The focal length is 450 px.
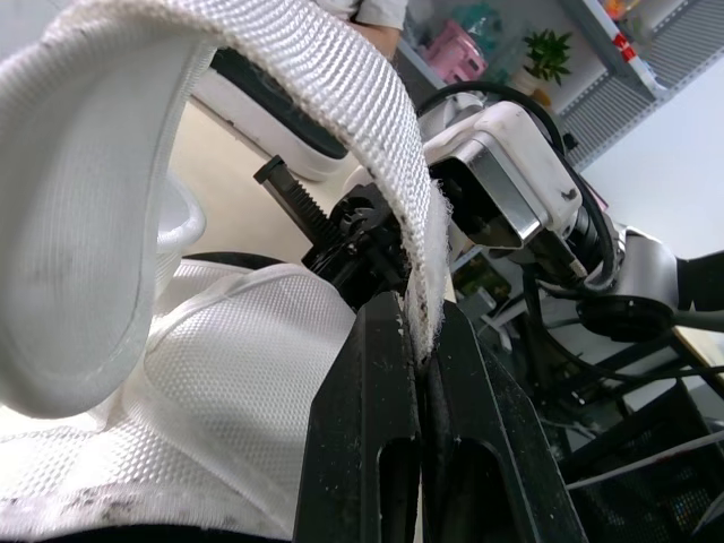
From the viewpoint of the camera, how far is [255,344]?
0.400 ft

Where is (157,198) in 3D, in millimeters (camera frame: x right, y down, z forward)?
(-43, -15, 93)

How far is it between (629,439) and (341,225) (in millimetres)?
556

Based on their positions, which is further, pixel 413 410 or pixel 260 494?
pixel 260 494

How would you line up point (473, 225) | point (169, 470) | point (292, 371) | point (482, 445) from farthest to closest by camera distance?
point (473, 225) > point (292, 371) > point (169, 470) > point (482, 445)

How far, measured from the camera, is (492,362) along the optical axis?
6.9 cm

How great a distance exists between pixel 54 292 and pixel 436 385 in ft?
0.21

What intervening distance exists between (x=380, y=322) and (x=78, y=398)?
6.1cm

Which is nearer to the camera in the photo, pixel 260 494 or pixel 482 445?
pixel 482 445

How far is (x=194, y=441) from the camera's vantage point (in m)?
0.09

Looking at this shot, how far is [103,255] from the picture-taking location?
8.2cm

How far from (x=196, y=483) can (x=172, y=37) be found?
0.257 ft

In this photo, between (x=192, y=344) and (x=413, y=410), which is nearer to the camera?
(x=413, y=410)

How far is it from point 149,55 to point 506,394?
0.231ft

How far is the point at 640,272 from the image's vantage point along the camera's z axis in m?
0.30

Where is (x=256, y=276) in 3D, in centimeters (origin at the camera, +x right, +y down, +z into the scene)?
(-3.5, 0.2, 14.6)

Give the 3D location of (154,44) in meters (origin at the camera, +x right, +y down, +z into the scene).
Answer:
(-0.029, -0.031, 0.061)

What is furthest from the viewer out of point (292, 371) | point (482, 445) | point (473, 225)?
point (473, 225)

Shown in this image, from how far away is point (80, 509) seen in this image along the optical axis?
0.08 metres

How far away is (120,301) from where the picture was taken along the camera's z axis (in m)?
0.09

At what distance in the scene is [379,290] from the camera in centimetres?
18.2

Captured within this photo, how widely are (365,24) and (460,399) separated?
1159mm

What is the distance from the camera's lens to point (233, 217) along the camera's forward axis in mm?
249
